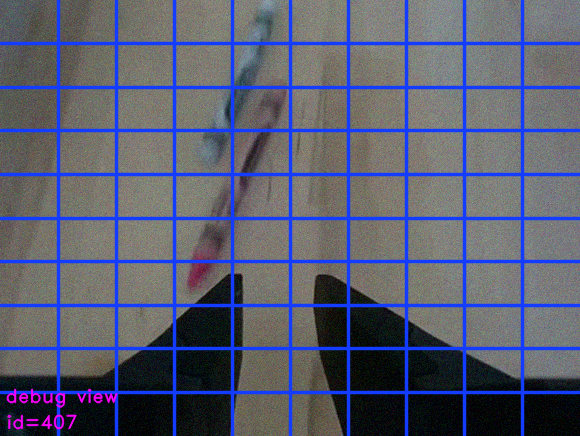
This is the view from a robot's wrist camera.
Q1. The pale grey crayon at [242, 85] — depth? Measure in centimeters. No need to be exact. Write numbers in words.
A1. Eighteen centimetres.

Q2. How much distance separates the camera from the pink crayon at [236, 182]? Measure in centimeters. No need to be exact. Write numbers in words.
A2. Seventeen centimetres.

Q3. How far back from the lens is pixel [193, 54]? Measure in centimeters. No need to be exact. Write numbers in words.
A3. Eighteen centimetres.

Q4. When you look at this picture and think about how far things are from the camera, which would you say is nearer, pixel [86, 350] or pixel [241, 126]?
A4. Pixel [86, 350].

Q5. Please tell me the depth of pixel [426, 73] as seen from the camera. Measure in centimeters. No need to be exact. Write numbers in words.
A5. Nineteen centimetres.

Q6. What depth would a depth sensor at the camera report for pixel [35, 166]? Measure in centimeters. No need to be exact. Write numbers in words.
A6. Sixteen centimetres.

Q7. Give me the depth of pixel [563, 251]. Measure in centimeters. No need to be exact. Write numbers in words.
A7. Seventeen centimetres.

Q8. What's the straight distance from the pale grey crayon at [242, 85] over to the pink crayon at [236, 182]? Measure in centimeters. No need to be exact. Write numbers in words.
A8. Four centimetres.

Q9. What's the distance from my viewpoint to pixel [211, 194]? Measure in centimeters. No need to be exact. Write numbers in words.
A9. Seventeen centimetres.

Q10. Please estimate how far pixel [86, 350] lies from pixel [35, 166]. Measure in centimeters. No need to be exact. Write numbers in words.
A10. Eight centimetres.

